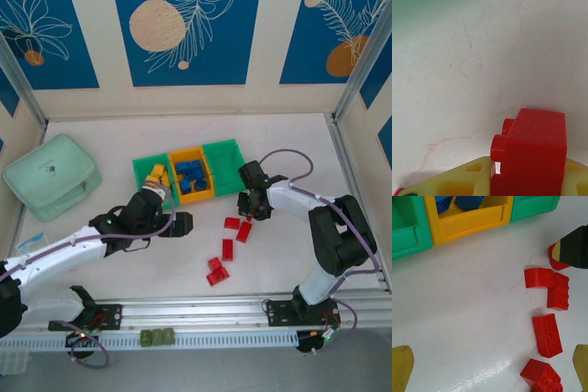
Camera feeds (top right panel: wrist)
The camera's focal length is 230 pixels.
Input: Compared with the spot at pixel x=528, y=191, is the spot at pixel x=495, y=108 closer to the camera? Write 1 for yes and 0 for no.
Output: 0
Input: Compared with the spot at pixel x=426, y=178, is the spot at pixel x=505, y=67 closer to the camera? Write 1 for yes and 0 for no.
Output: 1
Input: Judge whether the spot at pixel x=415, y=20 lies more than 8 cm away from the camera. Write 1 for yes and 0 for no.
Output: 1
Input: In this picture, how far from the camera is the spot at pixel x=510, y=85, in cm?
Output: 10.2 cm or so.
